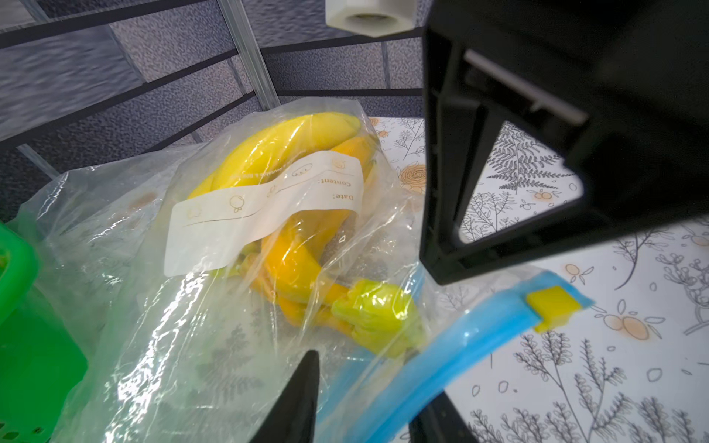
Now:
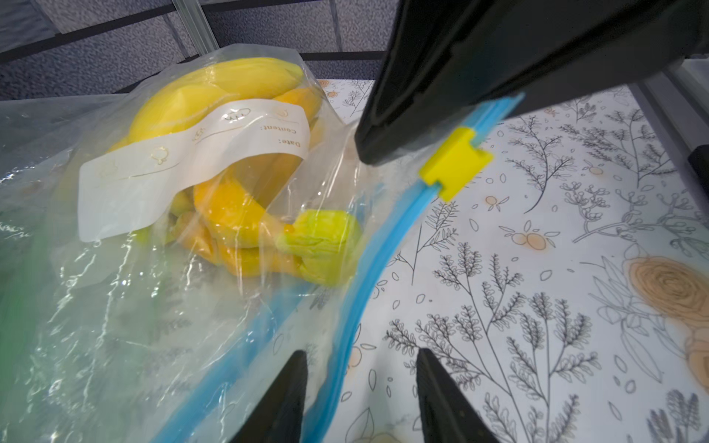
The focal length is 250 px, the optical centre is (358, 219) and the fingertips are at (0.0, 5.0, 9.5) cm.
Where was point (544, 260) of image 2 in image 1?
[649, 353]
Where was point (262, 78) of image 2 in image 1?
[325, 131]
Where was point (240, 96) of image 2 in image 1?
[306, 151]
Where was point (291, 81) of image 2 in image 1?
[350, 132]
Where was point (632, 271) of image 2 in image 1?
out of view
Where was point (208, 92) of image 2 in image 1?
[280, 149]
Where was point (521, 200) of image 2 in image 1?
[609, 272]
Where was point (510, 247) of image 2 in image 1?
[603, 332]
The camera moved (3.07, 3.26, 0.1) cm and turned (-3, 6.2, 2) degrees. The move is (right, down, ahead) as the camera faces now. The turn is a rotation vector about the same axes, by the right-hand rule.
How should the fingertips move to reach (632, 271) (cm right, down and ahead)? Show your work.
Match in image 1: out of view, so can't triangulate
Estimated depth ~ 14.6 cm
Right of the camera ~ 16.1 cm
Down from the camera ~ 2.9 cm
From the fingertips = (right, down, depth) - fingertips = (16.1, 2.9, 14.6) - (0.0, 5.0, 9.5) = (16.1, -2.1, 5.1) cm
Would closing now pinch that exact spot? no
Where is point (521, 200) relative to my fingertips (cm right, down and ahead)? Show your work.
Match in image 1: (609, 272)
Lens distortion: small, but non-square pixels can throw off triangulation
Estimated depth ~ 19.1 cm
Right of the camera = (x - centre x) * depth / focal length = (521 - 358) * 19.1 / 250 = 12.5 cm
Down from the camera = (y - centre y) * depth / focal length = (200 - 219) * 19.1 / 250 = -1.5 cm
From the fingertips = (right, down, depth) - fingertips = (12.5, -1.5, 19.1) - (0.0, 5.0, 9.5) = (12.5, -6.5, 9.6) cm
Would closing now pinch that exact spot? no
